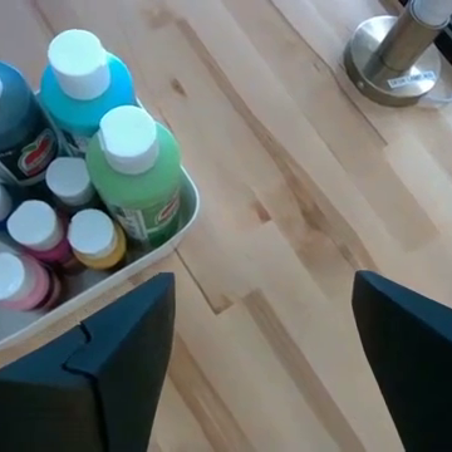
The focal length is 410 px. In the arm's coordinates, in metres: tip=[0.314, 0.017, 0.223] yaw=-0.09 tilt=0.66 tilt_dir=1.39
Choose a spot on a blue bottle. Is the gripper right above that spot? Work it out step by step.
Blue bottle: at (88, 86)
Where the gripper would land: (227, 328)
Error right in the image ≈ -0.079 m
Error up in the image ≈ 0.111 m
Image right, in the arm's axes = (cos(yaw), sin(yaw)) = (cos(-0.09), sin(-0.09)) = (0.996, -0.090)
Image up, in the arm's axes = (-sin(yaw), cos(yaw)) = (0.090, 0.996)
Move = error right × image right + error up × image up = -0.079 × (0.996, -0.090) + 0.111 × (0.090, 0.996) = (-0.069, 0.118) m
Goal = tip + move = (0.314, 0.017) + (-0.069, 0.118) = (0.245, 0.135) m
Length of the move = √((-0.069)² + 0.118²) = 0.137 m
Lined up (within 0.02 m)? 0.137 ≥ 0.02, so no
